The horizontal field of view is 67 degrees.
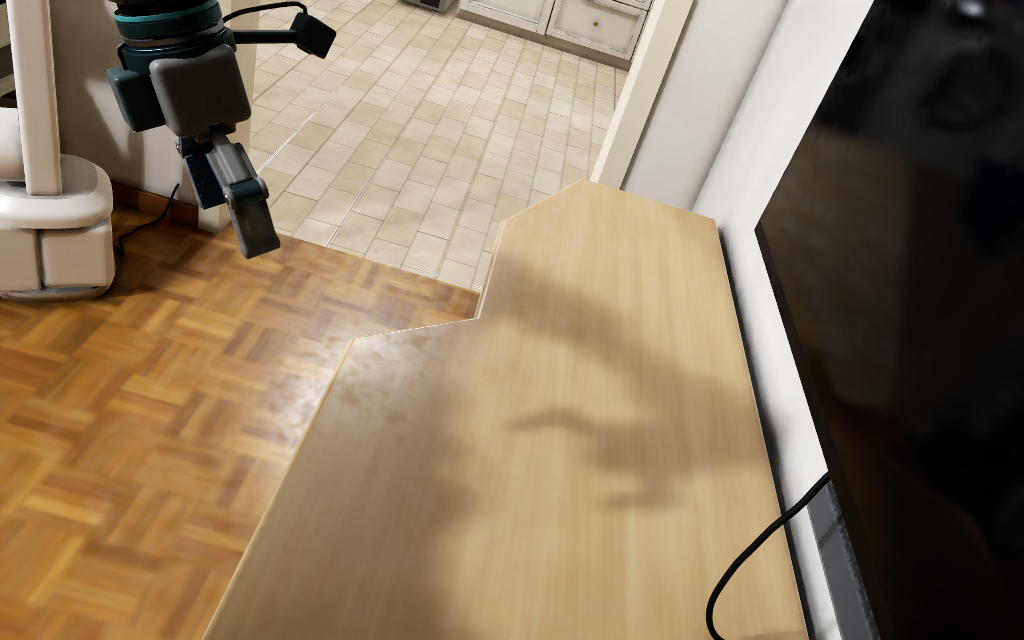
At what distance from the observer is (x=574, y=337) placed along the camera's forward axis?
42.20 inches

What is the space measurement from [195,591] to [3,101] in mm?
1313

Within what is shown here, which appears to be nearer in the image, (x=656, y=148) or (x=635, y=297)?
(x=635, y=297)

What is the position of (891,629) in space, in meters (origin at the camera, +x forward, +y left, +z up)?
(0.447, -0.220, -0.179)

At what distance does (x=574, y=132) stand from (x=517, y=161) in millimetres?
500

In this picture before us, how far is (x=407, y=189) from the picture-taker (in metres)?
2.45

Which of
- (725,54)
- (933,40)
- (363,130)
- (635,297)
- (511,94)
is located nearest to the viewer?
(933,40)

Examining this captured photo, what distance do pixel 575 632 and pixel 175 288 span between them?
140.1 centimetres

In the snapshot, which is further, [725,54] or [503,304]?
[725,54]

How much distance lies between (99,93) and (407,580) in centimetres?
161.4

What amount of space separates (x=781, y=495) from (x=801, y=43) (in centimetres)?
84.9

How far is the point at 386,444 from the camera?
2.693 feet

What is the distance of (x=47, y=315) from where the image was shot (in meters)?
1.60

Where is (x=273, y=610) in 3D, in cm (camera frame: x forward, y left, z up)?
(64.1, 19.8, -24.1)

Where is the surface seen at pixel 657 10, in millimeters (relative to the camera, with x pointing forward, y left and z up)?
(1622, -306, 650)

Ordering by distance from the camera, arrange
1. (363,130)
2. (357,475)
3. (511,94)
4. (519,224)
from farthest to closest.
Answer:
(511,94), (363,130), (519,224), (357,475)

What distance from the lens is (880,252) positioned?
58.4cm

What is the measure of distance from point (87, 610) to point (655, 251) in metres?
1.06

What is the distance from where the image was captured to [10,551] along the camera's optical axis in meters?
1.19

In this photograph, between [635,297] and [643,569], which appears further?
[635,297]

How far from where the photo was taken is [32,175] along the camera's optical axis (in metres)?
1.48

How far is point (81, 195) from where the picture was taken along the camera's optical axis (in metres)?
1.55

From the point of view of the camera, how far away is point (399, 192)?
2.42m
